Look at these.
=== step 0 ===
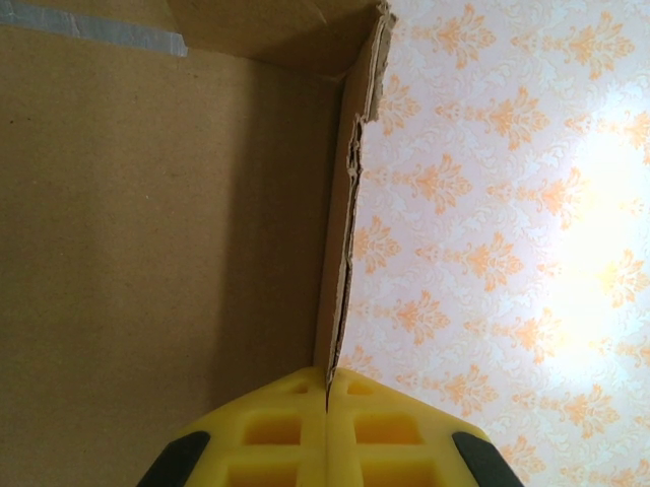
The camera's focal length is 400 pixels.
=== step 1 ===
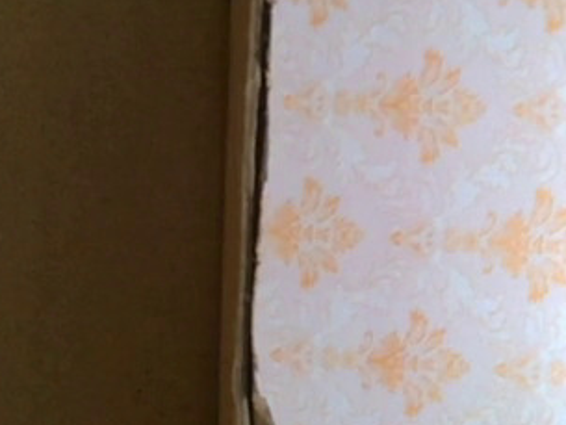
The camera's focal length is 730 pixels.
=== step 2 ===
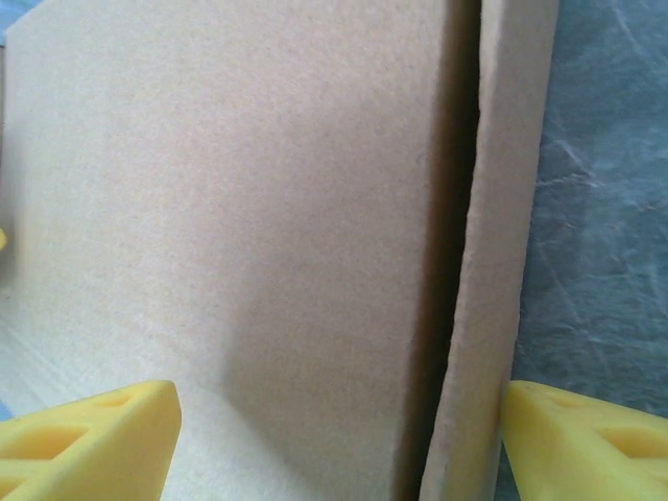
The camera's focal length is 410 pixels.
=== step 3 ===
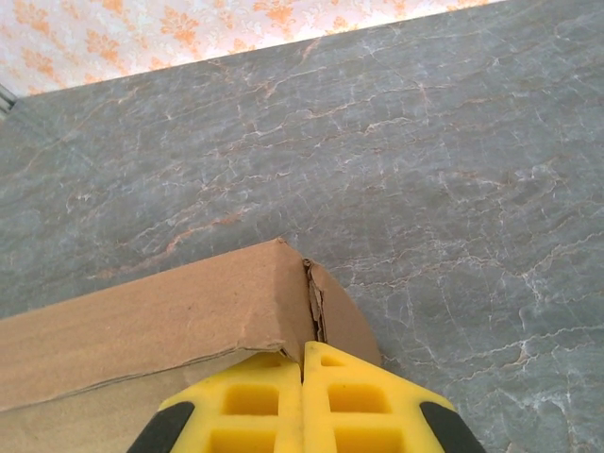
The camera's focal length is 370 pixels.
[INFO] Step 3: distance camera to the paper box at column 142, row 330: 9.2 cm.
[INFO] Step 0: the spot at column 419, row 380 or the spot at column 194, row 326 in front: The spot at column 194, row 326.
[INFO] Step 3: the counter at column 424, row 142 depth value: 31.6 cm.
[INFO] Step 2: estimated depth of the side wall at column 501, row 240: 8.8 cm.
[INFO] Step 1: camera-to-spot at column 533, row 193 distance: 40.1 cm.
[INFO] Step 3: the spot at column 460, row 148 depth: 30.1 cm.
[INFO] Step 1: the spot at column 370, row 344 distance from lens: 41.1 cm.
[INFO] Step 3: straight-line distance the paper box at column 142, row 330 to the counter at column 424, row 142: 28.3 cm.
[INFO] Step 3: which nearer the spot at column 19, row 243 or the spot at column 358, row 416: The spot at column 358, row 416.
